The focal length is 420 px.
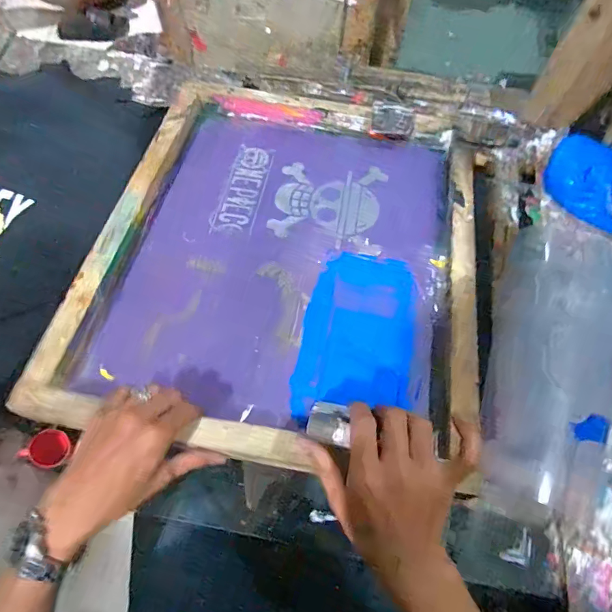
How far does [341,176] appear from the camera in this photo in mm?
638

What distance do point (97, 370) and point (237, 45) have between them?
63.2cm

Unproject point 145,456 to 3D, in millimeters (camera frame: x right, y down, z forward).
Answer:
(-137, 129, 352)

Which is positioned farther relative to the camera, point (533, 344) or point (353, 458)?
point (533, 344)

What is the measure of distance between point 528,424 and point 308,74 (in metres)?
0.670

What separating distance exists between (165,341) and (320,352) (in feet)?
0.596

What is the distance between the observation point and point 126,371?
0.455 m

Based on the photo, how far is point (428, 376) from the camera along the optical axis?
46.1 cm

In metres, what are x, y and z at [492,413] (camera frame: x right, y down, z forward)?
(0.232, 0.135, 0.530)

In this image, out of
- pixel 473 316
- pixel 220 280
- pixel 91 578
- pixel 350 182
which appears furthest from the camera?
pixel 91 578

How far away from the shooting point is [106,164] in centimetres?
66.7

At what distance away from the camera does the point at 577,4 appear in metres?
0.761

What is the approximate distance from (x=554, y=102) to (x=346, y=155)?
47.5 cm

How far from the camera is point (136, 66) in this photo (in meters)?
0.757

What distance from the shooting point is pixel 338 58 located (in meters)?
0.747

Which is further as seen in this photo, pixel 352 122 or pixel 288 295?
pixel 352 122

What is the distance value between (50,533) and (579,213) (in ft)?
2.488

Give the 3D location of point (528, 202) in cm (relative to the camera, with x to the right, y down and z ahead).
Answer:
(34.4, -15.8, 67.4)

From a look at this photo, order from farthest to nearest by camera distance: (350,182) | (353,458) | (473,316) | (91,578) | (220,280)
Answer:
1. (91,578)
2. (350,182)
3. (220,280)
4. (473,316)
5. (353,458)

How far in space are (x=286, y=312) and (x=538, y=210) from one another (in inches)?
17.01

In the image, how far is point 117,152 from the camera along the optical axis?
685 mm

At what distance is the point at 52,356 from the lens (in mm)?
421
